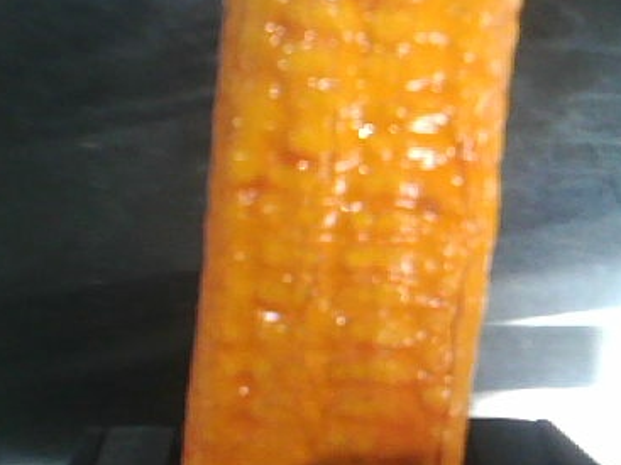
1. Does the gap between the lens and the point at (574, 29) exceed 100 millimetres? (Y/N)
Y
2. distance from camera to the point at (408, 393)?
9 centimetres
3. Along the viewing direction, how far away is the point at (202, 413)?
9 centimetres
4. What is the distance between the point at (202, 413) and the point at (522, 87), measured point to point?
8 centimetres
